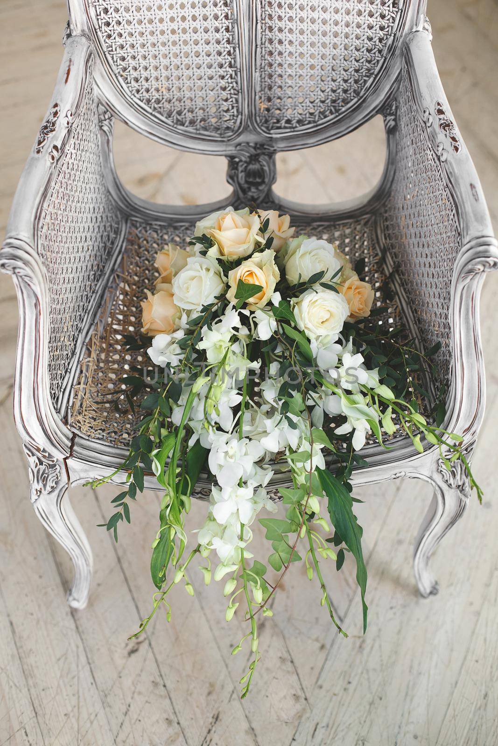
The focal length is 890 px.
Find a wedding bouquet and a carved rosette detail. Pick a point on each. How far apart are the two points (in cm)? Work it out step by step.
Wedding bouquet: at (266, 406), depth ≈ 89.2 cm
Carved rosette detail: at (251, 174), depth ≈ 113.2 cm
Difference in the image plane ≈ 28.7 cm
Depth difference = 113.2 - 89.2 = 24.0 cm
Straight-line distance = √(difference in the image plane² + depth difference²) = √(28.7² + 24.0²) = 37.4 cm
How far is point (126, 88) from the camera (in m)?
1.066
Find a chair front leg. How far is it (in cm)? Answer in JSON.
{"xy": [60, 517], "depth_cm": 103.7}
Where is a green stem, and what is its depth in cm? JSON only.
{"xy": [321, 580], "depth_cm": 86.5}
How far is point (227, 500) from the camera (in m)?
0.875
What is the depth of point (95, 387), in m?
1.014
